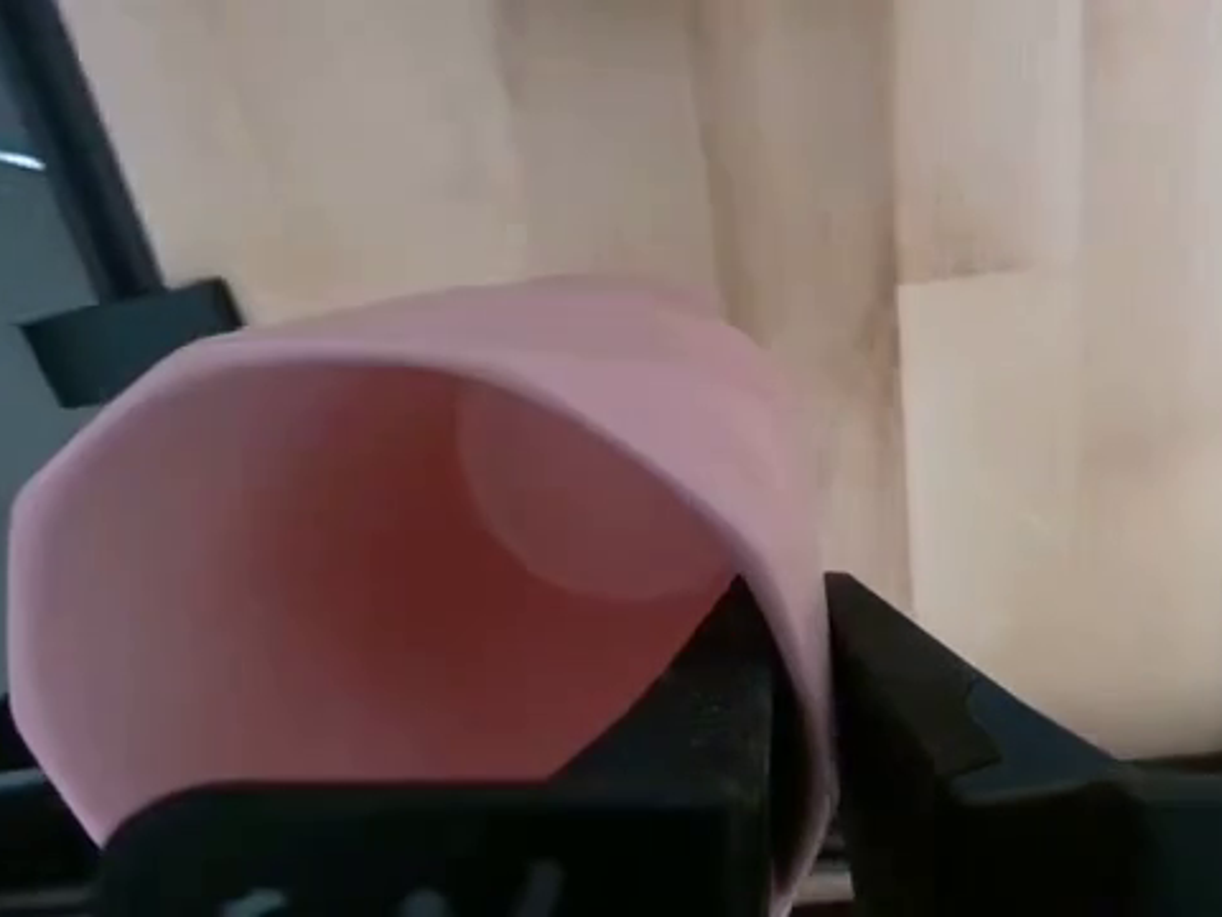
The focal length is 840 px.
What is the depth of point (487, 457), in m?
0.16
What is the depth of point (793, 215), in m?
0.20
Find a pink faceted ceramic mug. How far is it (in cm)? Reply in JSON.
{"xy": [388, 538], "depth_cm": 14.5}
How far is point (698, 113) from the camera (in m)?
0.20
